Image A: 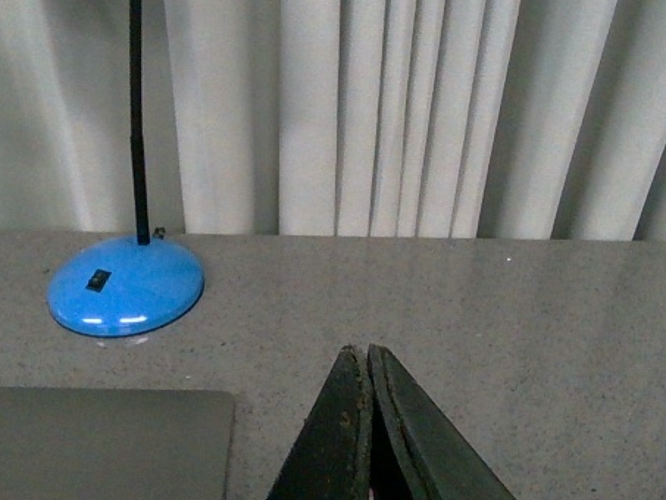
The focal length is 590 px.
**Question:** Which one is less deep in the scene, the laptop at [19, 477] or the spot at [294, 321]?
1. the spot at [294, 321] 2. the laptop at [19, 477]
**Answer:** 2

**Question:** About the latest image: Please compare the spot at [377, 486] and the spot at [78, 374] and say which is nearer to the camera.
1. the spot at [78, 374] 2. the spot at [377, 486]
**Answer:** 2

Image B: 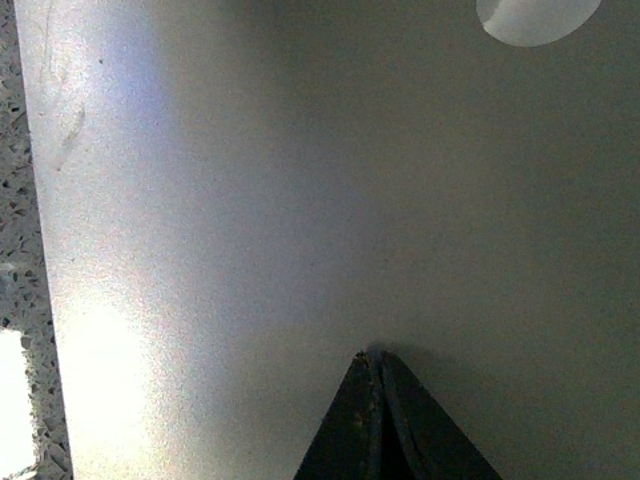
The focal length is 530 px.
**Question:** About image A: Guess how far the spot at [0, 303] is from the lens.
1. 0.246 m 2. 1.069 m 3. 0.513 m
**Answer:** 3

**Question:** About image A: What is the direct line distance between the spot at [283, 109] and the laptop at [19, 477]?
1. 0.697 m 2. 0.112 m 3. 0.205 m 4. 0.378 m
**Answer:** 4

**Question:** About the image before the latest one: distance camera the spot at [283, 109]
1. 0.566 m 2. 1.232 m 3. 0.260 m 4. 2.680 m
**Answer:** 1

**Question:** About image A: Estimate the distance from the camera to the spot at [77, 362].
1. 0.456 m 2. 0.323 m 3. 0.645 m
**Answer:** 1

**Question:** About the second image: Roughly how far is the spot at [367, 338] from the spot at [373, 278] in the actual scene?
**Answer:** 0.011 m

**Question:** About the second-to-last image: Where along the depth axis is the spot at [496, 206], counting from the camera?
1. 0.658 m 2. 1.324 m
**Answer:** 1

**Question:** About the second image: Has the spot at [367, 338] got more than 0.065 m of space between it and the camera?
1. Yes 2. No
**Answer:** 1

